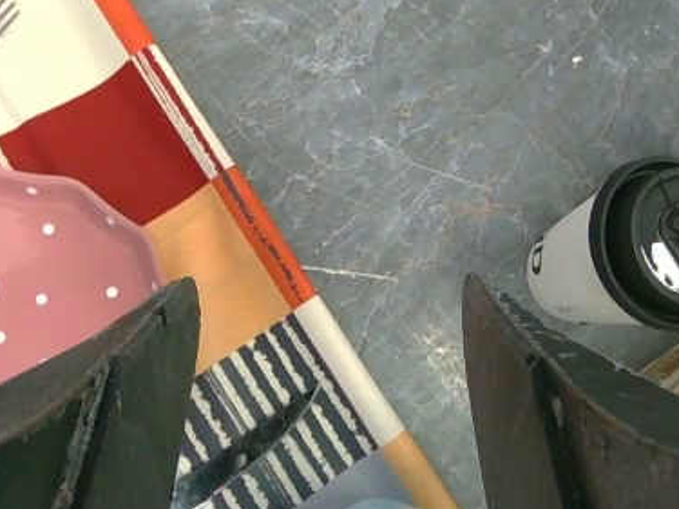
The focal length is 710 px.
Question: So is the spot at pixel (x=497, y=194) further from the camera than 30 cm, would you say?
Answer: yes

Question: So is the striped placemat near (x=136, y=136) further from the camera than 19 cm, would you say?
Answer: yes

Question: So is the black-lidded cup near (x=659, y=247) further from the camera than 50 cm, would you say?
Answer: no

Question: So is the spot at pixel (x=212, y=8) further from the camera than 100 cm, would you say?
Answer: no

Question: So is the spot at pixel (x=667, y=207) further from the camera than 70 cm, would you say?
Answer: no

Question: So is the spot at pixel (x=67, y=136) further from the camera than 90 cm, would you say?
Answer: no

